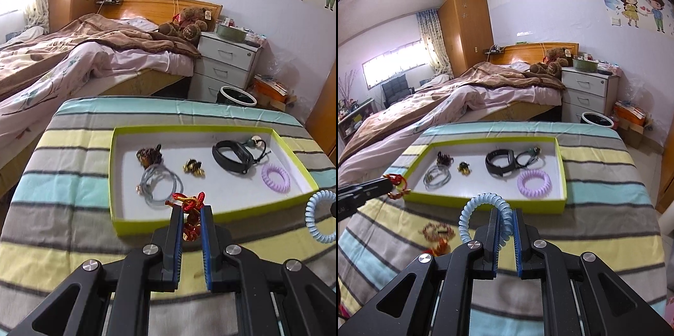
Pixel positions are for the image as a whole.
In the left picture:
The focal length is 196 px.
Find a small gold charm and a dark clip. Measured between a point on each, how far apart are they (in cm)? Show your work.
Small gold charm: pixel (193, 167), depth ≈ 26.1 cm
Dark clip: pixel (149, 155), depth ≈ 25.1 cm
Offset across the image ≈ 5.9 cm
Depth offset = 26.1 − 25.1 = 1.0 cm
Straight-line distance = √(offset across the image² + depth offset²) = √(5.9² + 1.0²) = 6.0 cm
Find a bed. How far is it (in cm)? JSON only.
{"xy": [35, 74], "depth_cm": 55.2}
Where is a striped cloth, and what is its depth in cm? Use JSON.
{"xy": [67, 240], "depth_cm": 15.8}
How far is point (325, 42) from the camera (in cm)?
112.7
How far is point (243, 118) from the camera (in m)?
0.418
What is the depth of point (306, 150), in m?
0.387
